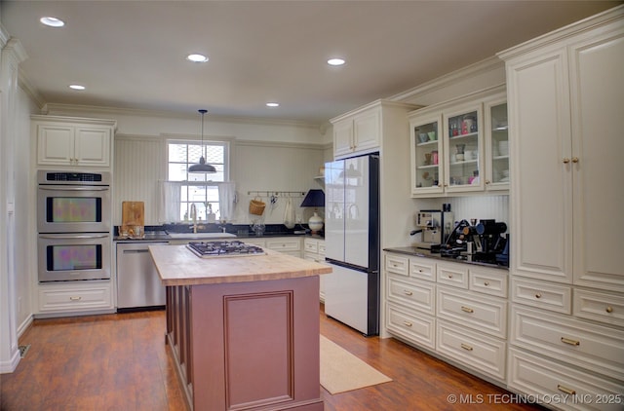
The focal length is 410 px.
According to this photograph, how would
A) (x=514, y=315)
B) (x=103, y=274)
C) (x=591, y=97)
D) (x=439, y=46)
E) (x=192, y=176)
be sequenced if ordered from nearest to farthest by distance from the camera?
1. (x=591, y=97)
2. (x=514, y=315)
3. (x=439, y=46)
4. (x=103, y=274)
5. (x=192, y=176)

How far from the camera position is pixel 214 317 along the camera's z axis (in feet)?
7.36

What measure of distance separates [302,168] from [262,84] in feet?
7.65

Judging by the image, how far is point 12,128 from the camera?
130 inches

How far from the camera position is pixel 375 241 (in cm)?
399

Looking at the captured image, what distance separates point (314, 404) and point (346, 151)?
9.10 ft

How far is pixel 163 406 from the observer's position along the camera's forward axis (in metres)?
2.64

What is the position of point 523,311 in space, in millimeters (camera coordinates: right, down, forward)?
(1353, 678, 2623)

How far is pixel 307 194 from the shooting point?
243 inches

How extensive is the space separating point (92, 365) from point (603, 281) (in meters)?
3.64

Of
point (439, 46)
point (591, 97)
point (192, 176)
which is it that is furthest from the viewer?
point (192, 176)

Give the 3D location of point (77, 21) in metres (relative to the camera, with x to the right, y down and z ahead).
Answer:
(-1.60, -1.25, 2.79)

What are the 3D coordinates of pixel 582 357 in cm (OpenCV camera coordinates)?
(151, 85, 229)

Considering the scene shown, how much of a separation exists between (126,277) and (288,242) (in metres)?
2.10

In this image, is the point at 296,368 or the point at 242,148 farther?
the point at 242,148

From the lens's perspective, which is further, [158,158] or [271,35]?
[158,158]

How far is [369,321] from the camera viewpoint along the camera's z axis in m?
3.98

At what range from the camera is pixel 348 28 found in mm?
2891

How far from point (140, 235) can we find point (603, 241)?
4.86m

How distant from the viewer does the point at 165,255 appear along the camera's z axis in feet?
10.1

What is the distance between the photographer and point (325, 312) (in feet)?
15.9

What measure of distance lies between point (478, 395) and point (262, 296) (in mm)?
1638

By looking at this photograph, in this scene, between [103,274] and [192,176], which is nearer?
[103,274]
